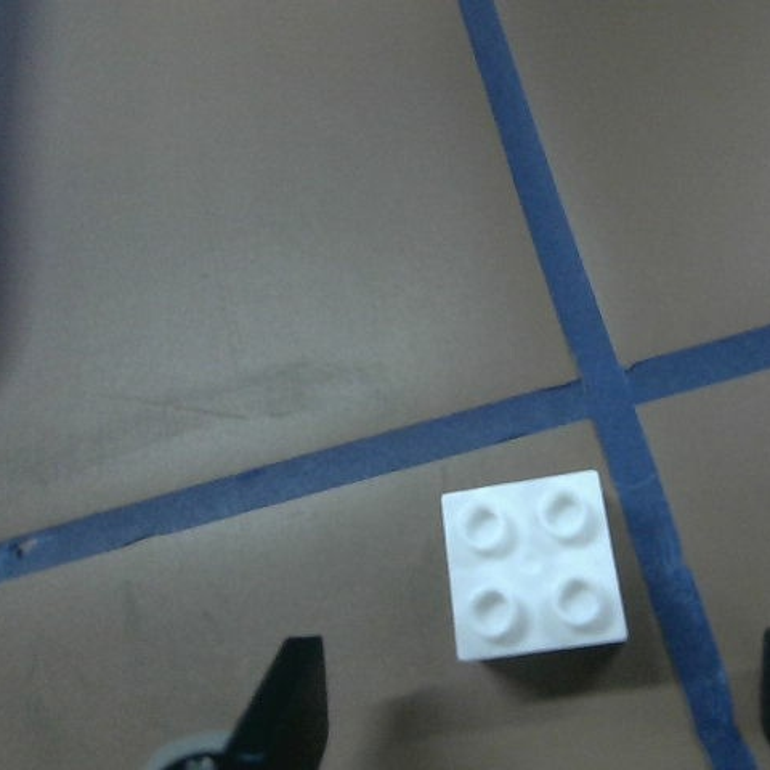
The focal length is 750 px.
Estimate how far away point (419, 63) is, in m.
0.216
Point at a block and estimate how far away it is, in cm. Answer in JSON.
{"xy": [530, 554], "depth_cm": 14.2}
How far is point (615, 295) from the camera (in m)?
0.180
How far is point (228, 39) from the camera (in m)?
0.232
